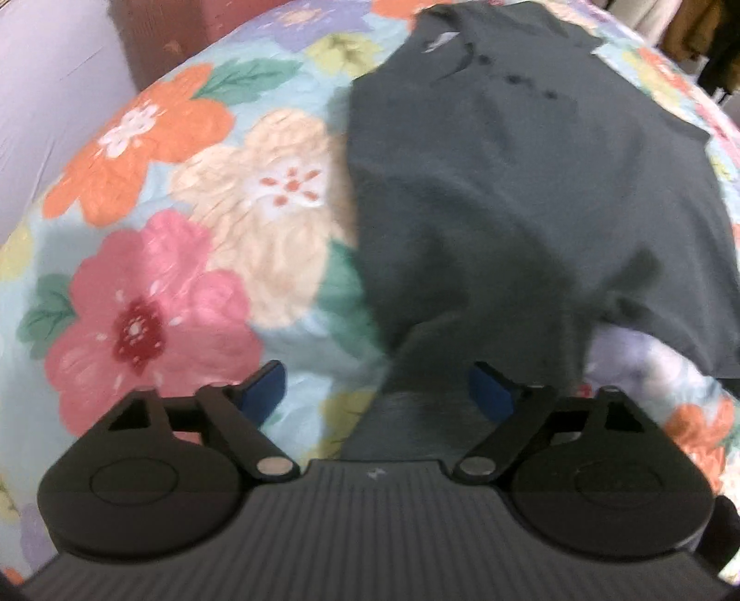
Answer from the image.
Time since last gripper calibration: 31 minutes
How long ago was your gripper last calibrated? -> It was last calibrated 31 minutes ago.
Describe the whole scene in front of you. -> Your black gripper, with blue pads on its fingers, is open at the bottom of the view. Beyond it, a rumpled dark grey piece of clothing is spread over a light blue cover printed with big orange, pink, cream and purple flowers. A pale surface and a reddish one are partly visible at the upper left.
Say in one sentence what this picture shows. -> A dark grey garment lies on a brightly flowered cover, with a black gripper in the foreground.
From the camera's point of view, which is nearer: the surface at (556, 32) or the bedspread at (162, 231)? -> the bedspread at (162, 231)
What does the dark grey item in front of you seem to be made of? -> Soft fabric
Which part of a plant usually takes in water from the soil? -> The roots
